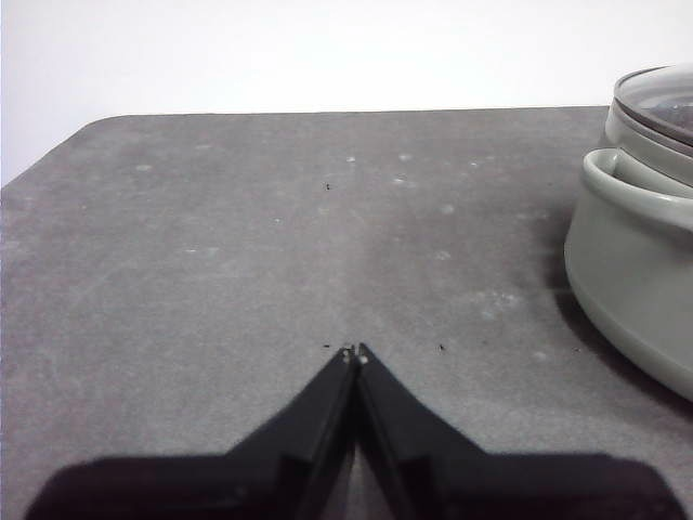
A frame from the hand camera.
The image puts the grey table @ (x=272, y=249) at a depth of 0.41 m.
Looking through the camera, point (x=147, y=355) is about 0.30 m away.
Measured from the camera, point (x=409, y=249) is 0.41 m away.
The camera depth at point (x=524, y=444) is 0.25 m.
The image puts point (x=626, y=334) at a depth of 0.27 m.
The range from the camera to point (x=42, y=78) is 0.69 m.
Between point (x=564, y=399) and point (x=327, y=178), the one lying at greater depth is point (x=327, y=178).
Point (x=564, y=399) and the grey table @ (x=272, y=249) are 0.24 m apart.
